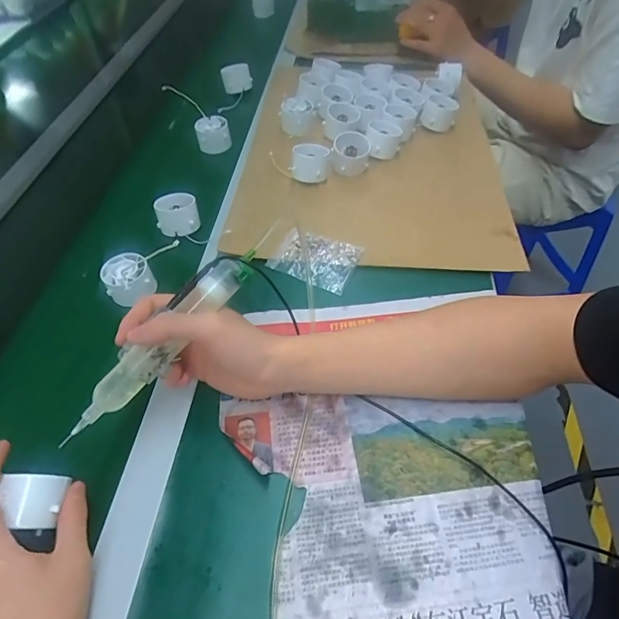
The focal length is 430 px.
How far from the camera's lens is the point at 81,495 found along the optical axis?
0.332 m

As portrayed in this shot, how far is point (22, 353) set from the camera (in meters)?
0.475

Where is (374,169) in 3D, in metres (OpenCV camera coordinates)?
(0.092, -0.200, 0.616)

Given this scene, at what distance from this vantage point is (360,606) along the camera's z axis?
0.297m

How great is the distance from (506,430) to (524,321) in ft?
0.325

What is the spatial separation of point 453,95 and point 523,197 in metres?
0.349

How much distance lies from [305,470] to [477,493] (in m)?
0.138

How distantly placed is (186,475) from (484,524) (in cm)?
24.0

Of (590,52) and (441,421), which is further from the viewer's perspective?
(590,52)

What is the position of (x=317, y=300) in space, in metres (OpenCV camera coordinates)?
(0.008, -0.009, 0.469)

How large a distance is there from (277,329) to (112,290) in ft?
0.607

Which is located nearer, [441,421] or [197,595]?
[197,595]

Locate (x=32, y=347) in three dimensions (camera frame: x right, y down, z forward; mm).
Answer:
(-307, 42, 478)

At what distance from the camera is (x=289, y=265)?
0.497m

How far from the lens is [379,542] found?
1.058 feet

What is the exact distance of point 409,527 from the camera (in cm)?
32.9

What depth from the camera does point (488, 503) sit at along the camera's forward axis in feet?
1.115

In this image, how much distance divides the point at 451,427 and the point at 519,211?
0.747 meters

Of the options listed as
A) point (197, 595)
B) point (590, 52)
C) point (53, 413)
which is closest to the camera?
point (197, 595)

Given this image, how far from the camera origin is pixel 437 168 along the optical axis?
72.3 cm

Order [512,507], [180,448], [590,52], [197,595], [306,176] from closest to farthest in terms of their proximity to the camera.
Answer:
1. [197,595]
2. [512,507]
3. [180,448]
4. [306,176]
5. [590,52]

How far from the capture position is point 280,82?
2.407 feet

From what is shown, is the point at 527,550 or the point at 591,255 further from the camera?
the point at 591,255
